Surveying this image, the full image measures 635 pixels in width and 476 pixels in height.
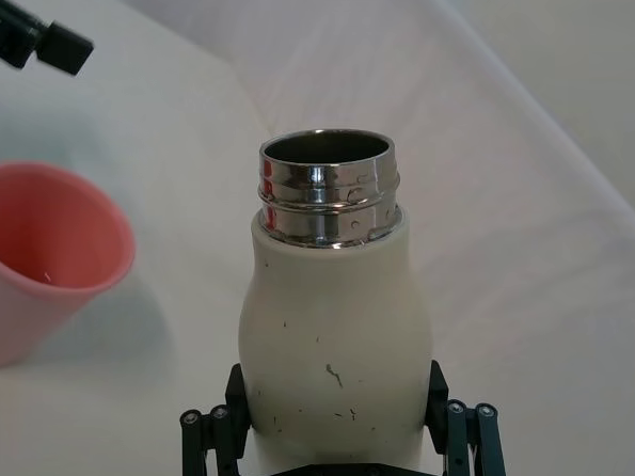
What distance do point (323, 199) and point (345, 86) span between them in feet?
1.656

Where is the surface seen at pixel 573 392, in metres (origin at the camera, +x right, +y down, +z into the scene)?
(0.259, 0.156, 0.420)

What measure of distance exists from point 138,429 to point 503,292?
38.5 cm

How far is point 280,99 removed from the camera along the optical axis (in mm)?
636

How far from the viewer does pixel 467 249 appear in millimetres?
485

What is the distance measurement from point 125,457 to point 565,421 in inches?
16.32

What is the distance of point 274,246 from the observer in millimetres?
120

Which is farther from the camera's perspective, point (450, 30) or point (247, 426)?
point (450, 30)

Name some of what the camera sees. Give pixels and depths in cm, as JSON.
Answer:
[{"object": "thermos", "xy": [334, 330], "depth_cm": 12.2}]

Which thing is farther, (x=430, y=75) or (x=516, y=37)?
(x=516, y=37)

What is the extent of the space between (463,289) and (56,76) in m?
0.461

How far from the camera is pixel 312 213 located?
11.3 centimetres

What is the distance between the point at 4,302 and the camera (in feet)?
0.518

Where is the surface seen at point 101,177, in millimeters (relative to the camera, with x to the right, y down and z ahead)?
(-170, -47, 330)

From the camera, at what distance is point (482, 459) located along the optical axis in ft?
0.433

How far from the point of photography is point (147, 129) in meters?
0.417

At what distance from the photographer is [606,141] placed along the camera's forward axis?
50.3 cm

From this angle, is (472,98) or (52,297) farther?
(472,98)
